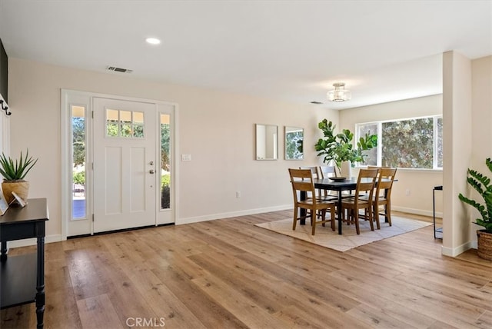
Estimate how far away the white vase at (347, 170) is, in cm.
481.6
